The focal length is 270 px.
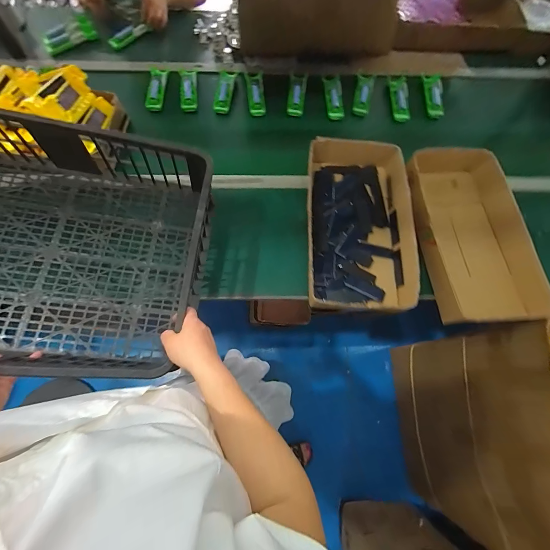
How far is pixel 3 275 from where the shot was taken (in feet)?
1.695

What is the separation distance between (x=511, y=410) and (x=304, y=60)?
45.48 inches

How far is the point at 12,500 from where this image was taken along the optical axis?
0.150 metres

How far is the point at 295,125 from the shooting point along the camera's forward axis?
0.830m

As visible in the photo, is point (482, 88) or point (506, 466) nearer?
point (506, 466)

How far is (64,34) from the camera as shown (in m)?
0.903

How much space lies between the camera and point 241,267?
657 millimetres

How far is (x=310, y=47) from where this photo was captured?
0.874 m

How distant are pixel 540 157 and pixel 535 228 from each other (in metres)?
0.363

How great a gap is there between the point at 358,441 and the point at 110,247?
124.9 cm

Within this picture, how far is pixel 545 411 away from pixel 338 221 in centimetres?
60.8

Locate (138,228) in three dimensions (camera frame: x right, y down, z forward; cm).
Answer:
(-29.4, -9.9, 58.3)

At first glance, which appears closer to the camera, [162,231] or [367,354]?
[162,231]

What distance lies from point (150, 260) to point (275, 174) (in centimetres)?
41.1

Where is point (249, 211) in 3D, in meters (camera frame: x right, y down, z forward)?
(-0.066, -0.165, 0.699)

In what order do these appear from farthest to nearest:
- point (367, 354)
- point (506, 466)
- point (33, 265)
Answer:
point (367, 354) → point (506, 466) → point (33, 265)

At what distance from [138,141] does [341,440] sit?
4.428ft

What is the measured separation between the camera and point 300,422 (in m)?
1.274

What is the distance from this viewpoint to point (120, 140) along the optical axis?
0.503 meters

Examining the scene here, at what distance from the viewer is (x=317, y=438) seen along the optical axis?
123.4cm

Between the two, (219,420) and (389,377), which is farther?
(389,377)

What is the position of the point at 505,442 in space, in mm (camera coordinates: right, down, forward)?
(528, 385, 622)

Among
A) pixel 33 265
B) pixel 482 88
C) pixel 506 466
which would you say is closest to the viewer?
pixel 33 265
